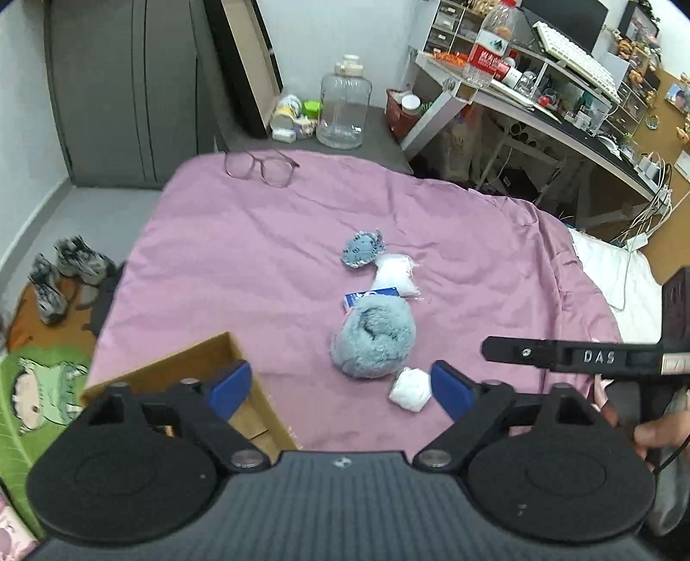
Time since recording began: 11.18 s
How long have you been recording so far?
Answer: I have been recording for 11.18 s.
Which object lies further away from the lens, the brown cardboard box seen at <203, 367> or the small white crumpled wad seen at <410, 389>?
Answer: the small white crumpled wad
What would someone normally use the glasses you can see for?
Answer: Seeing more clearly.
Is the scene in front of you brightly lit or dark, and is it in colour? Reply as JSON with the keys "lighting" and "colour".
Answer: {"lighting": "bright", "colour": true}
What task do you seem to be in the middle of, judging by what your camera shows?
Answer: I seem to be picking up small items from a pink-covered surface, probably to put them in the open box.
